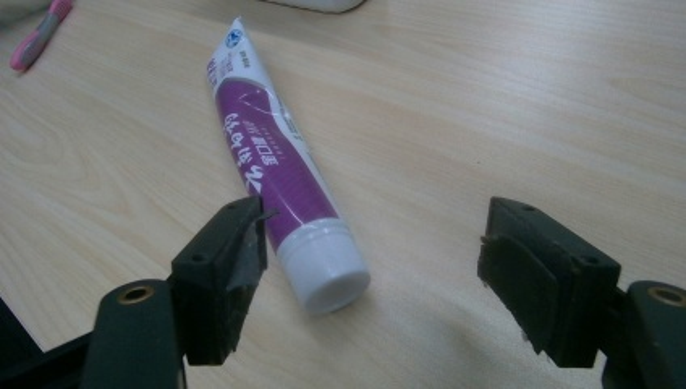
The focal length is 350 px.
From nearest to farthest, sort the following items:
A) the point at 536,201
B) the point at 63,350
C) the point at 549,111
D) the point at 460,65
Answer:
the point at 63,350 → the point at 536,201 → the point at 549,111 → the point at 460,65

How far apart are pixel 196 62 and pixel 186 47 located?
26 mm

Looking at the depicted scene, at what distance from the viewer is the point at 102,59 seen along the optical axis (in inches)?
11.05

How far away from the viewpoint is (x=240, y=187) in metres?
0.180

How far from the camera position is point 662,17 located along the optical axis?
205 mm

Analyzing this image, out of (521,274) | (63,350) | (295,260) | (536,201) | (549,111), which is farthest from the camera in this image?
(549,111)

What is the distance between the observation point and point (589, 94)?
0.592 feet

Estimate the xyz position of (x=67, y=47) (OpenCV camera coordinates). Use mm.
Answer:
(-237, -126, 301)

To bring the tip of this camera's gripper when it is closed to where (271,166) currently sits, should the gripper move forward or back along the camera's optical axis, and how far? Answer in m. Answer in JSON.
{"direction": "forward", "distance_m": 0.033}

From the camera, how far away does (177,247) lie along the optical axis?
6.48 inches

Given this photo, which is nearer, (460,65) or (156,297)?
(156,297)

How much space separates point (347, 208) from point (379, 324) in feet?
0.179

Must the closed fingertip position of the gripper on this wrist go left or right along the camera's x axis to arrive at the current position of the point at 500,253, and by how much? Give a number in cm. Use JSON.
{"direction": "right", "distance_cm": 3.1}

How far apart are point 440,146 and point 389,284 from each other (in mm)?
76

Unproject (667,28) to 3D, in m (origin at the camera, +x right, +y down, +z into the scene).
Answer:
(0.184, -0.094, 0.199)

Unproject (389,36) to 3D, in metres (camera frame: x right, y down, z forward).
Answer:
(0.032, -0.106, 0.237)

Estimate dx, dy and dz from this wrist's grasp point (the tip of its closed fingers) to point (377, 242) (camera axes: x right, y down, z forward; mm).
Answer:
(6, 14, 39)

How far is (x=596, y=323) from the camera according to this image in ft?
0.215

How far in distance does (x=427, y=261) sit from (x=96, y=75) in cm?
28.2

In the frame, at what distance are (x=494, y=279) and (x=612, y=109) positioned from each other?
0.457 feet

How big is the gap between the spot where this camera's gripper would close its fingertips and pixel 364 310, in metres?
0.045

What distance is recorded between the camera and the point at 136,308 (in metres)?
0.058

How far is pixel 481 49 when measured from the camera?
21.5cm

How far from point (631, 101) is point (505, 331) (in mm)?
138

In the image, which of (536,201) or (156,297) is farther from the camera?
(536,201)

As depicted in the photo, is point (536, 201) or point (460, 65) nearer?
point (536, 201)

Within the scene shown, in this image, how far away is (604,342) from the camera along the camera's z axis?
0.066 meters
